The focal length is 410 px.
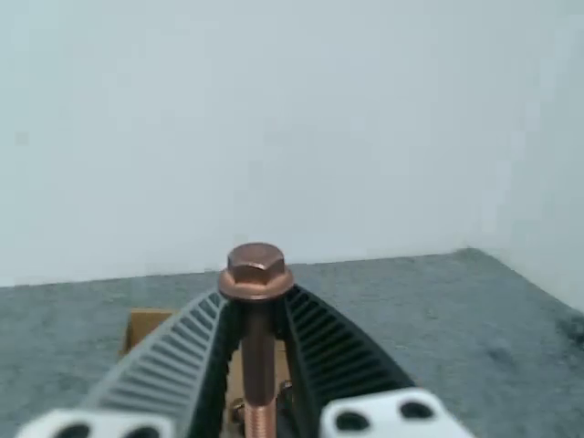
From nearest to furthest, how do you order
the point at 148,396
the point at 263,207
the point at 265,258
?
1. the point at 148,396
2. the point at 265,258
3. the point at 263,207

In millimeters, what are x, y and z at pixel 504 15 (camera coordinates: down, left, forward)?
(-249, -259, 500)

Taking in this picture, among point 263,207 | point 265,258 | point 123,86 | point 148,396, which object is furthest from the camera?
point 263,207

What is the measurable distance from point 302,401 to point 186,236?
1.423 feet

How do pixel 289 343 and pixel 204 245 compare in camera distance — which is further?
pixel 204 245

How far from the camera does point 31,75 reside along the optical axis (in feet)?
1.169

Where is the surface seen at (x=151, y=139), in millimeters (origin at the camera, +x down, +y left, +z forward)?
(-85, 142, 424)

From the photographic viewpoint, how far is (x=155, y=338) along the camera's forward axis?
3.66 inches

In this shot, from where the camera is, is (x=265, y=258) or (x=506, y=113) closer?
(x=265, y=258)

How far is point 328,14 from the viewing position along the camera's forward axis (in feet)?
1.409

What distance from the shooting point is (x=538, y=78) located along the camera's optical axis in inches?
22.44

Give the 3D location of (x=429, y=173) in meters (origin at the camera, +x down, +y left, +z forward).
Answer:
(-0.069, -0.201, 0.593)

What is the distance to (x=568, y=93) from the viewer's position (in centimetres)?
57.9

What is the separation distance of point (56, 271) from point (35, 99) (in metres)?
0.189

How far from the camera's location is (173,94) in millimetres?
411

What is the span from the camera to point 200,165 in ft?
1.507

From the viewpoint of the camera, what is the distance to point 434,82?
515 mm

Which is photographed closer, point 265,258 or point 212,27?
point 265,258

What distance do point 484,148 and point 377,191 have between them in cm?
17.7

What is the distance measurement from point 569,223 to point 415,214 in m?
0.215

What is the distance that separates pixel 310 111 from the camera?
0.477 meters

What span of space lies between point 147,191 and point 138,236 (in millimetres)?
59

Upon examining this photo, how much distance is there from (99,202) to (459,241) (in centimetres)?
55.9
